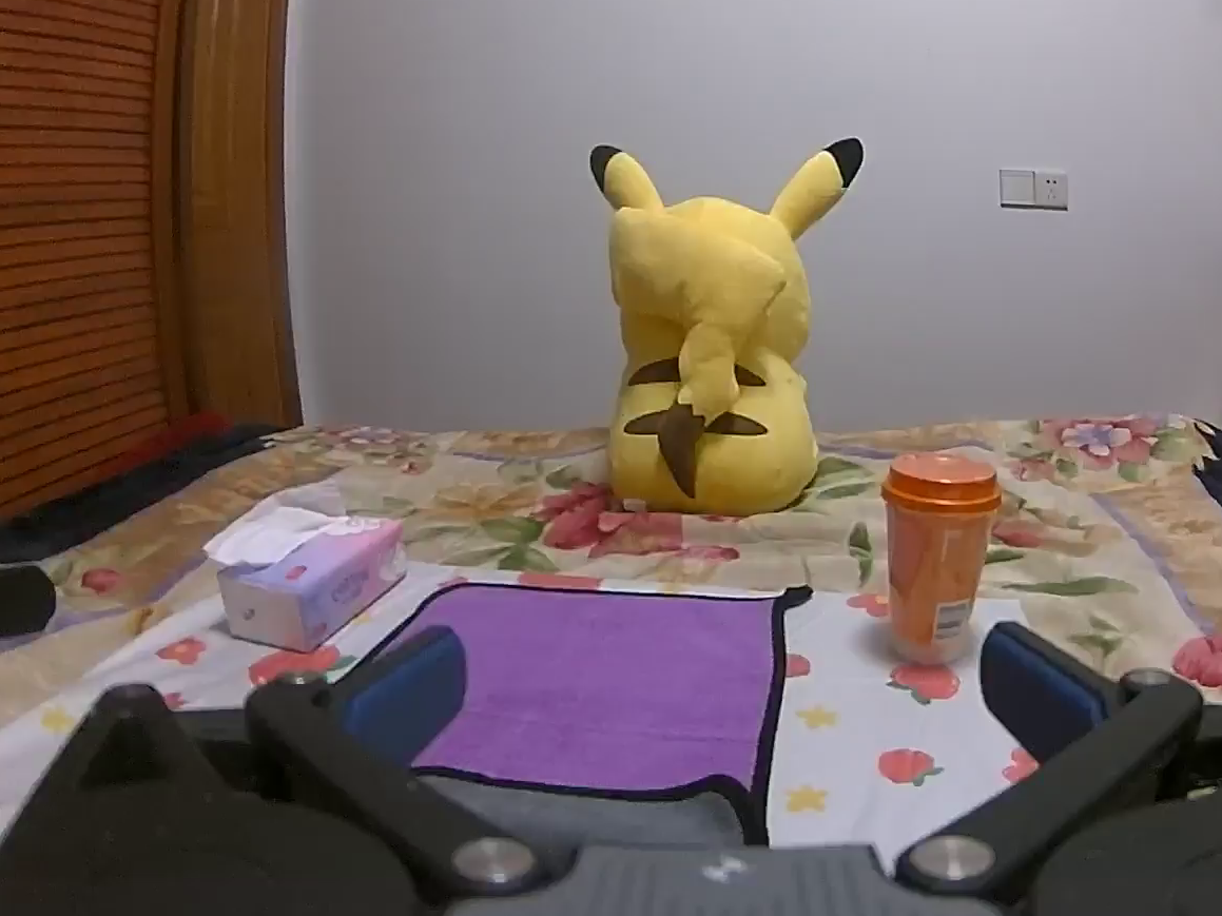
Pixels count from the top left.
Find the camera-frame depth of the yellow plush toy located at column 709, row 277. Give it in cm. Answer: 78.7 centimetres
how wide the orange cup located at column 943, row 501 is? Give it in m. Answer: 0.064 metres
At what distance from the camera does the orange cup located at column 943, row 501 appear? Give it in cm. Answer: 47.8 centimetres
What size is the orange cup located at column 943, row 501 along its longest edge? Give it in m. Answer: 0.143 metres
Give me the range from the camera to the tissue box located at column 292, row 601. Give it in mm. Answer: 496 millimetres
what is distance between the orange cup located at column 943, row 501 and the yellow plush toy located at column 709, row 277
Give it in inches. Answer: 15.9 inches
